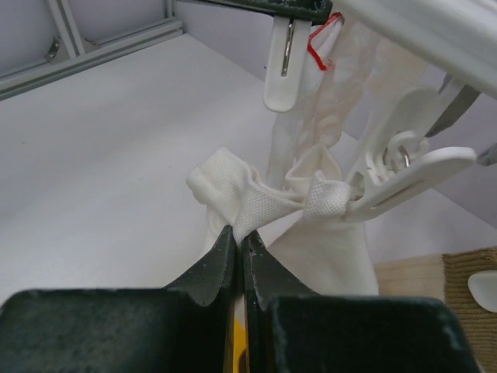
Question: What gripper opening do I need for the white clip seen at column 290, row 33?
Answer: Roughly 0.015 m

